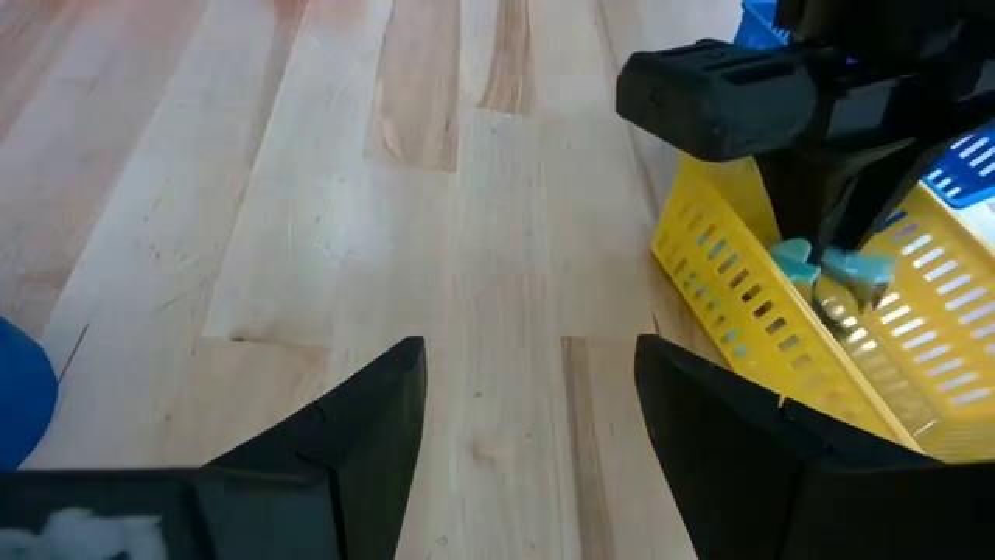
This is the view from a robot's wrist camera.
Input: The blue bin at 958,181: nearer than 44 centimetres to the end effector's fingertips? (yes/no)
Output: Yes.
